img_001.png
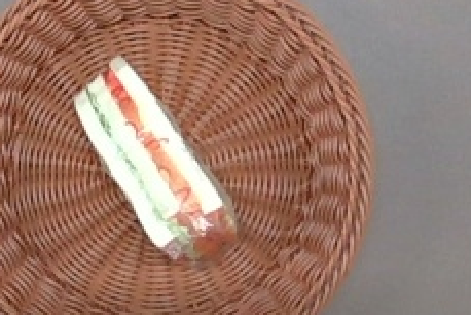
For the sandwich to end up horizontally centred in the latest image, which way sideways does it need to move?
right

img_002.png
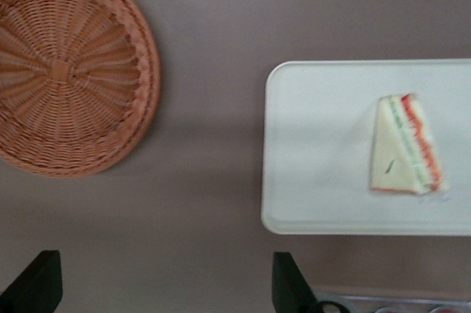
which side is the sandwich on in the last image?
right

